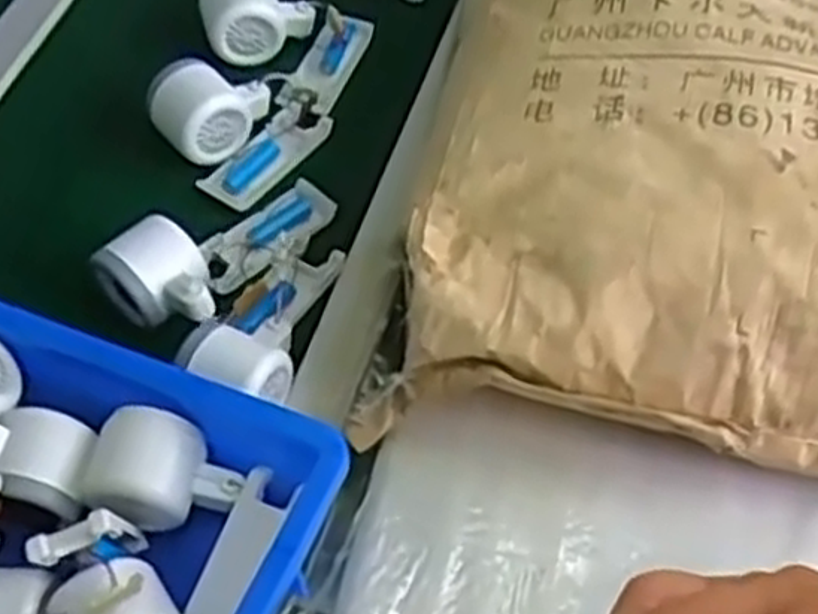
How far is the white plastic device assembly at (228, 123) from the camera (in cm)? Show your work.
Edges: (149, 88), (296, 168)
Physical size ≈ 11.9 cm
Size in the image = √((296 − 149)² + (168 − 88)²) = 167 px
Focal length ≈ 1060 px
Depth = focal length × physical size / size in the image = 1060 × 11.9 / 167 = 75.5 cm
